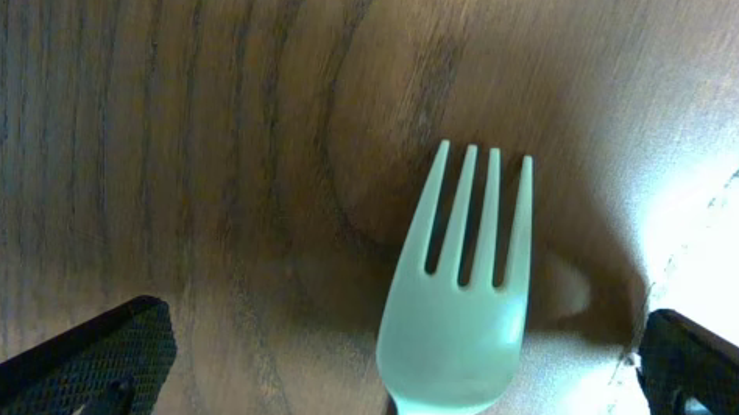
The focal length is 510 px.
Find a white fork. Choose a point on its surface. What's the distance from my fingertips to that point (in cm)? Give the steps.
Where the fingertips would meet: pixel (401, 344), depth ≈ 9.5 cm
White fork: pixel (454, 325), depth ≈ 8.8 cm
Ahead = object depth - fingertip depth = 8.8 - 9.5 = -0.7 cm
Right of the fingertips ≈ 0.9 cm
Down from the fingertips ≈ -0.6 cm
Total distance = sqrt(ahead^2 + right^2 + down^2) = sqrt((-0.7)^2 + 0.9^2 + (-0.6)^2) = 1.3 cm
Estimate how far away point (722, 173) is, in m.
0.088
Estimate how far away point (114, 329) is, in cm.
8.1
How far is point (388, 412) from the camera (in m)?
0.107
